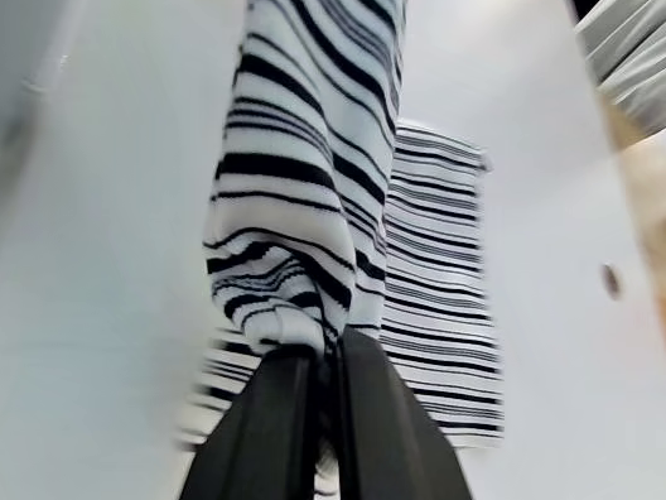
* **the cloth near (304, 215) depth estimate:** 0.097m
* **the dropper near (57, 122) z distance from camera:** can't see any dropper
